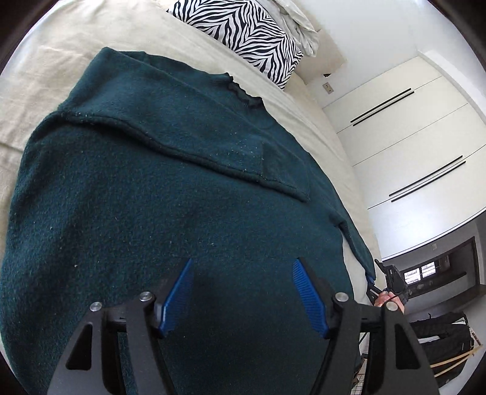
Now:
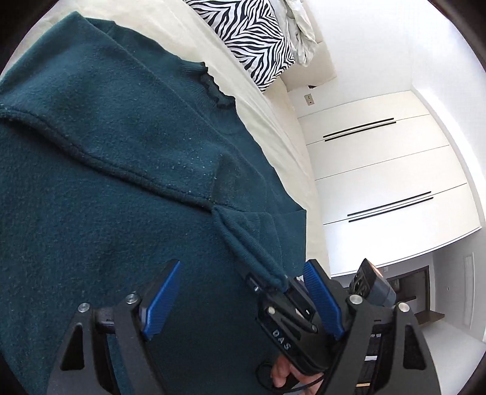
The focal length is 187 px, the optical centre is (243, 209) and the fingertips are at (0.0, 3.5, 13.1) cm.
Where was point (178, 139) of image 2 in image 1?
[227, 133]
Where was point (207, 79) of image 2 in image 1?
[234, 86]
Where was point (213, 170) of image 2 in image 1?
[260, 154]
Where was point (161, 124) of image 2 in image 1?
[211, 124]
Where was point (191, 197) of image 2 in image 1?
[247, 174]
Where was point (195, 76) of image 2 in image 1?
[224, 85]
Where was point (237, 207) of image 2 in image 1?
[285, 183]
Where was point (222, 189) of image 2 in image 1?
[269, 169]
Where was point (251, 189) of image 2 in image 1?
[294, 170]
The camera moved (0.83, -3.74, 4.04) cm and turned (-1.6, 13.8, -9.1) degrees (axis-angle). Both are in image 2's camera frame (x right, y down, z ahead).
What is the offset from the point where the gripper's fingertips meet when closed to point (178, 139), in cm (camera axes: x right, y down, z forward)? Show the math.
Match in image 1: (227, 133)
Lens distortion: small
With the camera's turn undone = (227, 133) rotated by (1.6, -13.8, 9.1) degrees = (193, 118)
Parallax in y = 118 - 139 = -21 px
Pixels from centre = 118 - 209 = -91 px
Depth = (focal length * move down - pixels from centre * move ahead) / parallax = (187 * (-3.74) - (-91) * 4.04) / (-21) = (-699.38 - (-367.64)) / (-21) = -331.74 / (-21) = 15.8 cm
Right of the camera ≈ -6.0 cm
Down from the camera ≈ -6.6 cm
Offset = (right, down, depth) - fingertips = (-6.0, -6.6, 15.8) - (0.0, 3.5, 13.1) = (-6.0, -10.1, 2.7) cm
If I closed now, would that point be between the fingertips? no
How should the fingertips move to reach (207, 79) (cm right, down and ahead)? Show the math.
Match in image 1: (234, 86)
Lens distortion: too large to triangulate
Depth by eye ≈ 22.9 cm
Right of the camera ≈ -5.4 cm
Down from the camera ≈ -19.9 cm
Offset = (right, down, depth) - fingertips = (-5.4, -19.9, 22.9) - (0.0, 3.5, 13.1) = (-5.4, -23.4, 9.8) cm
If I closed now, would that point be between the fingertips? no
